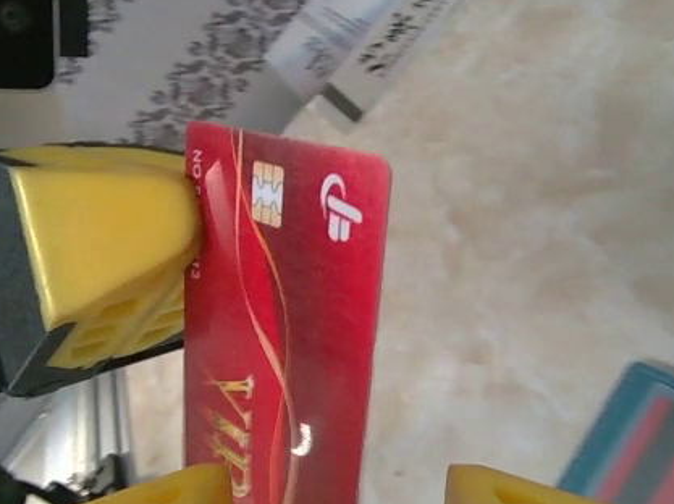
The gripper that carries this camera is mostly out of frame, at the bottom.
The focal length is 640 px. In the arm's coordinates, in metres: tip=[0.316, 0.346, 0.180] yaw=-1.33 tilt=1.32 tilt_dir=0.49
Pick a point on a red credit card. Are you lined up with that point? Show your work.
Red credit card: at (283, 278)
Where the gripper would land if lowered vertically: below the picture
Offset right in the picture ≈ -0.002 m
Offset up in the picture ≈ 0.038 m
Picture right, in the arm's axes = (cos(yaw), sin(yaw)) = (cos(-1.33), sin(-1.33)) = (0.238, -0.971)
Picture up, in the arm's axes = (-sin(yaw), cos(yaw)) = (0.971, 0.238)
Move = offset right * picture right + offset up * picture up = -0.002 * (0.238, -0.971) + 0.038 * (0.971, 0.238) = (0.036, 0.011) m
Goal = tip + move = (0.316, 0.346) + (0.036, 0.011) = (0.352, 0.357) m
Length of the move = sqrt(0.036^2 + 0.011^2) = 0.038 m
Lined up (within 0.02 m)? 0.038 >= 0.02, so no
